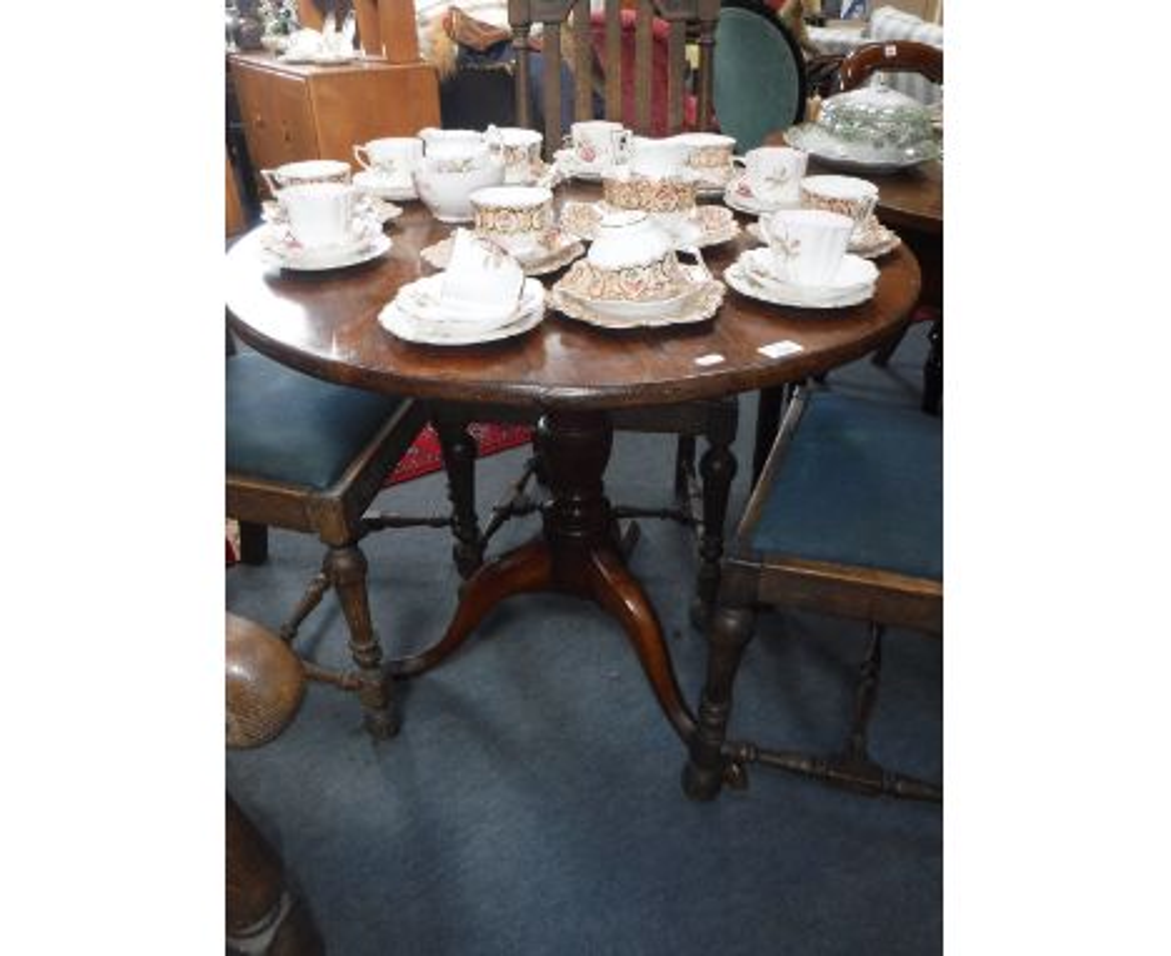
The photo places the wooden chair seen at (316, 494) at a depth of 1.57 m.
